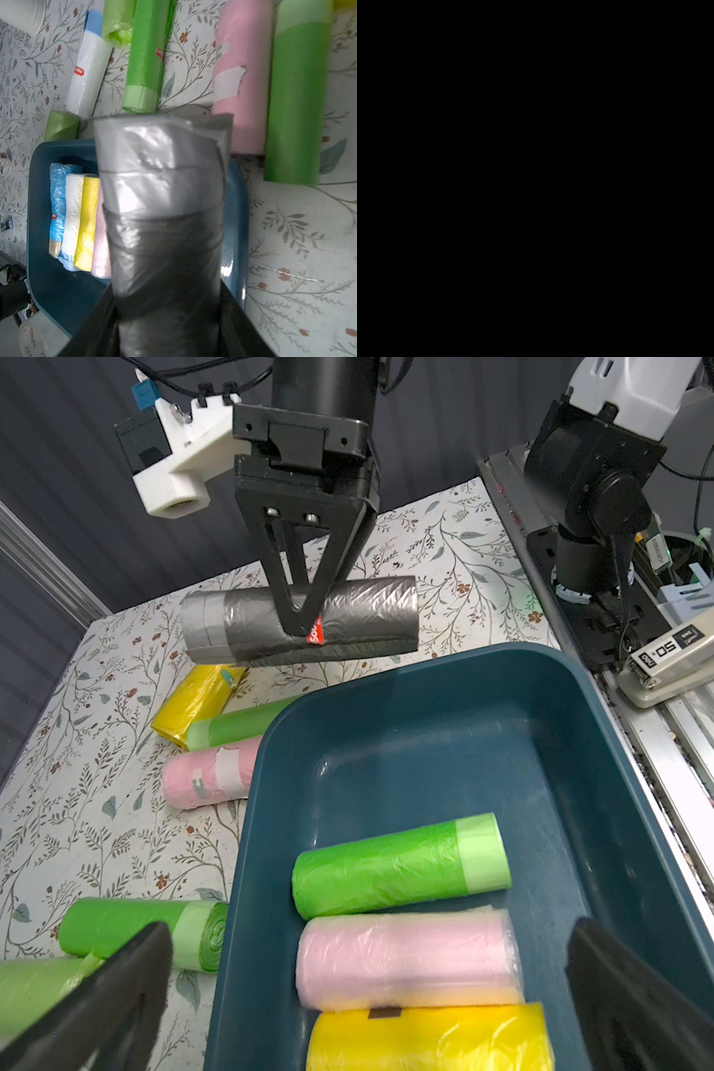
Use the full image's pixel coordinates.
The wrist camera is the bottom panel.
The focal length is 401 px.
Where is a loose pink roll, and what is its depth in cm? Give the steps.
Location: (203, 777)
Opposite edges: (209, 750), (221, 802)
Span in the image = √((221 - 209)² + (802 - 750)²) = 53 px
Actual span ≈ 4.7 cm
Distance = focal length · actual span / span in the image = 401 · 4.7 / 53 = 35.6 cm
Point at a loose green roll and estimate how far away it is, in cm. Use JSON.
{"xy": [240, 724], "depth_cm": 39.5}
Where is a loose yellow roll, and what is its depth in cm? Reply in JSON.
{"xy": [197, 700], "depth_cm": 43.5}
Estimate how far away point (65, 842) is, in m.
0.44
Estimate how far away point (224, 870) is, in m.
0.35
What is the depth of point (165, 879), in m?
0.37
